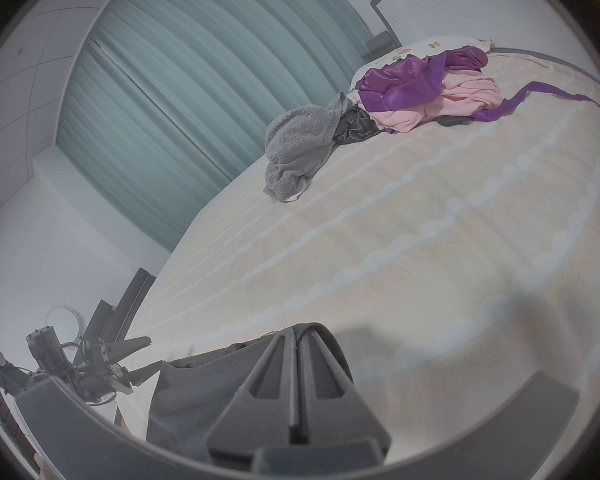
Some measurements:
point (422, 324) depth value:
3.6 inches
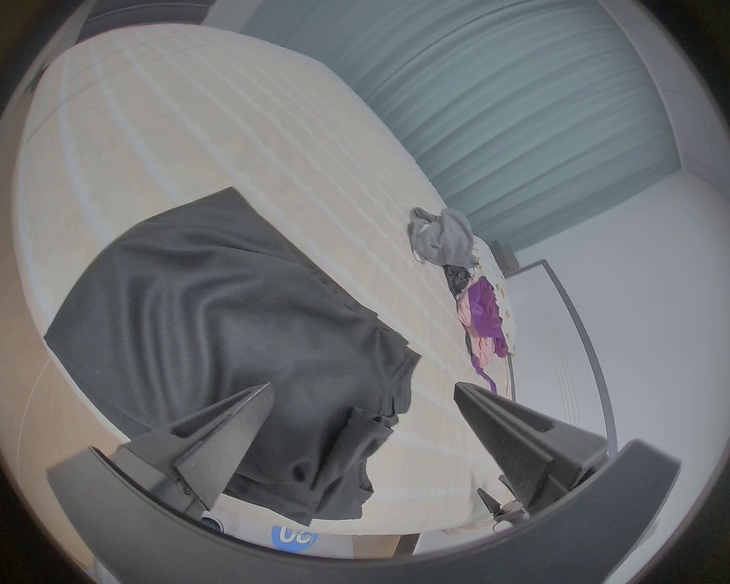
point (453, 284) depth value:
21.9 inches
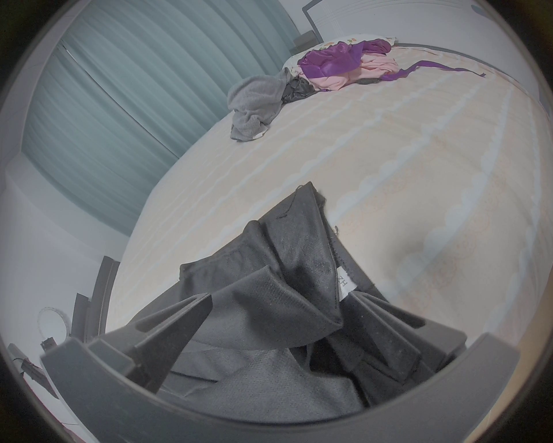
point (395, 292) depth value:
3.0 inches
